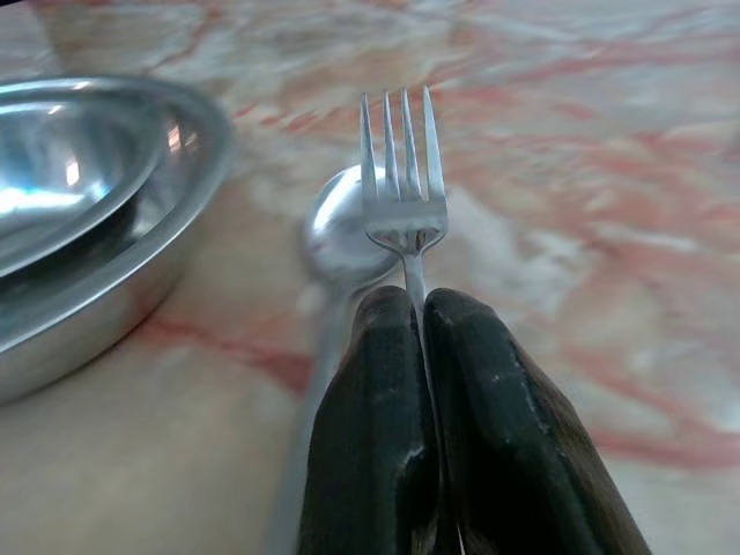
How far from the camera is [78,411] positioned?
131 mm

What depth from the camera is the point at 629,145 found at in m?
0.24

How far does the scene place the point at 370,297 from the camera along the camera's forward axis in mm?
102

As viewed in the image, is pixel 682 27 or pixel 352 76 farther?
pixel 682 27

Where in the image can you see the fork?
[402,185]

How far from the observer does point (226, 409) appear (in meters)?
0.13

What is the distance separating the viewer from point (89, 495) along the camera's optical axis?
0.374 feet

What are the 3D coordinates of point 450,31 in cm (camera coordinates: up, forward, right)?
(20.4, 39.1, 6.8)

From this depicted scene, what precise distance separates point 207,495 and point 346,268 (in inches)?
3.25

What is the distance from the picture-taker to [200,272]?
0.566 ft

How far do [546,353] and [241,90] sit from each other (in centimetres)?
25.9

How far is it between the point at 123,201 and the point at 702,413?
17.2 cm

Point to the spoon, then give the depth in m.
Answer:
[343, 237], 0.170 m

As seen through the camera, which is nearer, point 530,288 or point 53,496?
point 53,496

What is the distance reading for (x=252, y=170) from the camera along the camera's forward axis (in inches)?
8.98

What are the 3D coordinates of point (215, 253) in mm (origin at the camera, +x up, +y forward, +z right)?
(8, 180, -60)

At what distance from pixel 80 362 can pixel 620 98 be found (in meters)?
0.31

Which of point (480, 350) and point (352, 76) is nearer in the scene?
point (480, 350)

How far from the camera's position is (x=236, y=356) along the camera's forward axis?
145 mm
